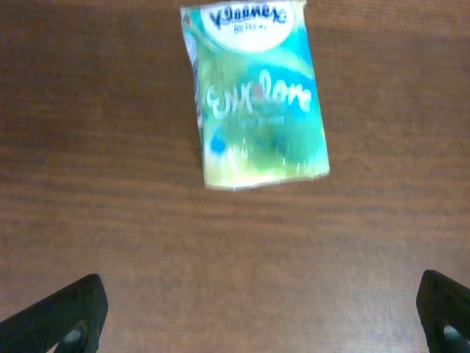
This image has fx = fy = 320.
**Shift needed to aim at the packet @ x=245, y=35, excluding any forward motion, in inches?**
0.3 inches to the left, 2.7 inches up

**How far forward of the tool tip is the packet, along the tool axis, in inches?**
2.5 inches

